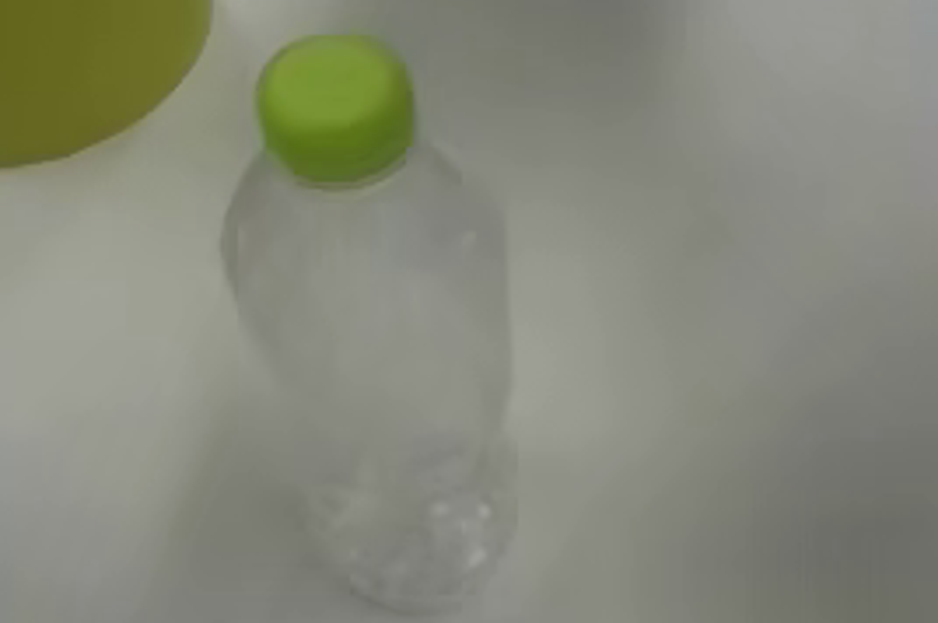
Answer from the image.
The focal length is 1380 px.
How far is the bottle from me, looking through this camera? 29.7 cm, roughly.
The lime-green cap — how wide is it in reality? I'd say 3.0 cm.
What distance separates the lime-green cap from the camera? Somewhere near 26.9 cm.
